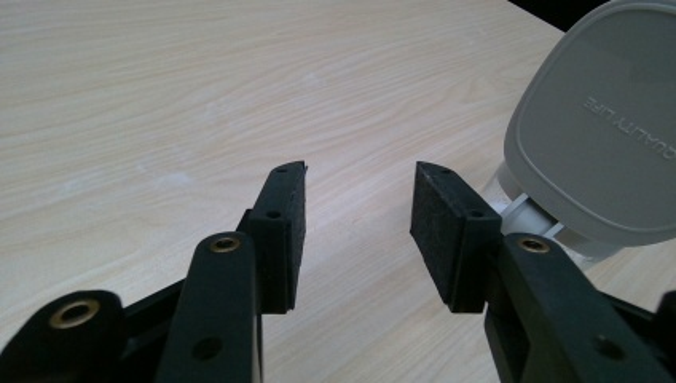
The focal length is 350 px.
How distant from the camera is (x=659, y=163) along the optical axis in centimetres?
11.6

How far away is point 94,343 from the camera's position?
0.172 ft

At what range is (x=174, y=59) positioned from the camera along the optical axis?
0.339 meters

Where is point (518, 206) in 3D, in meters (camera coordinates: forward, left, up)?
(0.164, -0.086, -0.007)

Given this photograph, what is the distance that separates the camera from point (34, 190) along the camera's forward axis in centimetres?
22.9

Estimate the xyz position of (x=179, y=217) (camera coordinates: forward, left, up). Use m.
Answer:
(0.232, 0.107, -0.017)

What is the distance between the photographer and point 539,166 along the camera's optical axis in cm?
14.8

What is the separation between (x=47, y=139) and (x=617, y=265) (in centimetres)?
44.2

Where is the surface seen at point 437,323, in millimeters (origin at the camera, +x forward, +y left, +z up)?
(214, -62, -81)

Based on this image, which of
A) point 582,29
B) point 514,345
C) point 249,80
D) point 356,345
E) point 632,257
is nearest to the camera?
point 514,345

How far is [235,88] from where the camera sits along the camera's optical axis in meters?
0.325

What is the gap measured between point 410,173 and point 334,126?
8.0 centimetres

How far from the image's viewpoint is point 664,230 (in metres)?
0.123

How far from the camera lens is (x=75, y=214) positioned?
0.223 meters

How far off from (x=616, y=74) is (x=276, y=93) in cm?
26.8

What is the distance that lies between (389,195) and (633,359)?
0.226m

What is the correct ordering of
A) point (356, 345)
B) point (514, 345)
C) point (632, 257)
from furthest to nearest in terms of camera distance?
point (632, 257), point (356, 345), point (514, 345)

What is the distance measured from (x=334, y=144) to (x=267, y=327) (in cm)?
16.0

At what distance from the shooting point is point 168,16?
1.266ft

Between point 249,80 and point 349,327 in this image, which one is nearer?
point 349,327

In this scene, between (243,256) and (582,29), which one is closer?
(243,256)

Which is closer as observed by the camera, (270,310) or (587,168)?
(270,310)

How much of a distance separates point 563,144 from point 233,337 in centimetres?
14.1
